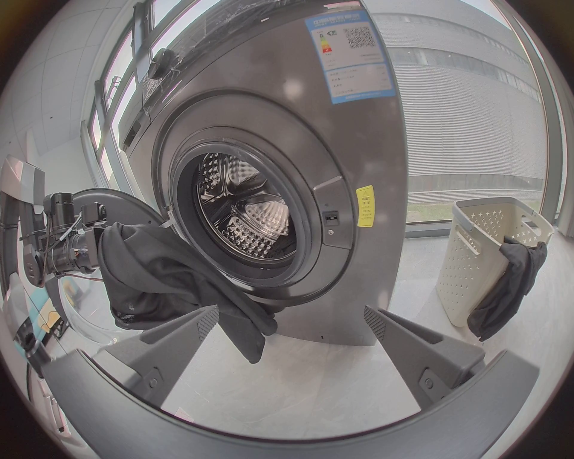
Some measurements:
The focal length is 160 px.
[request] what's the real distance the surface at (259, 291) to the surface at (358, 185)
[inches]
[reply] About 13.1 inches, straight-line.
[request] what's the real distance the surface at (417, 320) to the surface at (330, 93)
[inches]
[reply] About 26.4 inches, straight-line.
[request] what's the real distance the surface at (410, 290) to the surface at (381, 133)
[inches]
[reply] About 25.4 inches, straight-line.
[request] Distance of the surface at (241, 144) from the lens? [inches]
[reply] It's about 7.5 inches away.
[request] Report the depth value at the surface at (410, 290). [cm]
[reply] The camera is 49.8 centimeters from the surface at (410, 290).
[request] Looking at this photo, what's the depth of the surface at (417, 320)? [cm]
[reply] Close to 39.1 centimeters.
